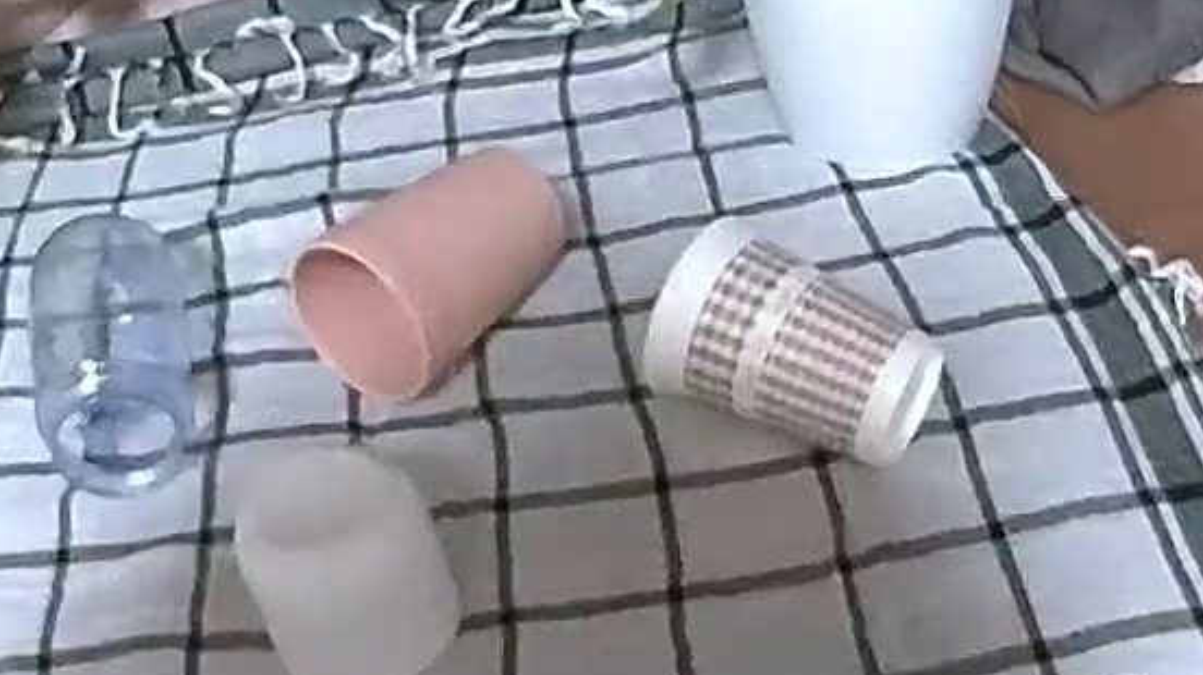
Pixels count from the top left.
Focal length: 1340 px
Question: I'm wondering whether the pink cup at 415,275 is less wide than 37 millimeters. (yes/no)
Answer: no

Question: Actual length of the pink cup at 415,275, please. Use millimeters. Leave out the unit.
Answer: 121

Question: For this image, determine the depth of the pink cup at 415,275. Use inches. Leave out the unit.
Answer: 20.2

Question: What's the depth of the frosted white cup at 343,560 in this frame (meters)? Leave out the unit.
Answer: 0.410

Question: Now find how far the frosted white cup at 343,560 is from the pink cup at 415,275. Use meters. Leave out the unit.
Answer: 0.140

